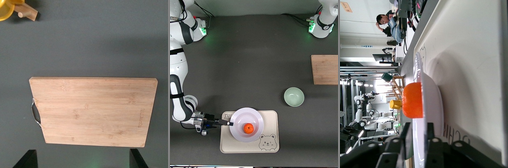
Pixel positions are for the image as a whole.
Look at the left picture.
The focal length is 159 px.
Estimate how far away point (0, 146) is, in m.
0.585
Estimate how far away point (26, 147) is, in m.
0.575
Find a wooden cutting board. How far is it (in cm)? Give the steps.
Position in the image: (92, 111)
Edge pixels: (38, 111), (151, 112)
Size in the image = √((151 − 38)² + (112 − 111)²) = 113 px
Actual size ≈ 32.5 cm
Depth = focal length × actual size / size in the image = 159 × 32.5 / 113 = 45.7 cm
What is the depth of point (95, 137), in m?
0.503
